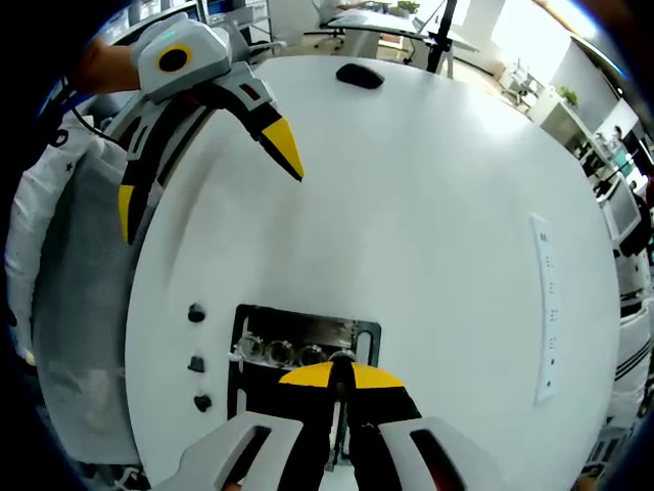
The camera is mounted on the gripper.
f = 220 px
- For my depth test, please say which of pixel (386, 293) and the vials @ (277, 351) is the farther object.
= pixel (386, 293)
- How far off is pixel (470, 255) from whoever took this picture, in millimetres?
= 219
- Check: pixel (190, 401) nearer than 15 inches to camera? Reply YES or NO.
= YES
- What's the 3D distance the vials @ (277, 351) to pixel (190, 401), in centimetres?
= 14.8
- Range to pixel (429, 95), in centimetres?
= 32.3
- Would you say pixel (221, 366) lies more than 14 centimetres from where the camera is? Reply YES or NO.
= YES
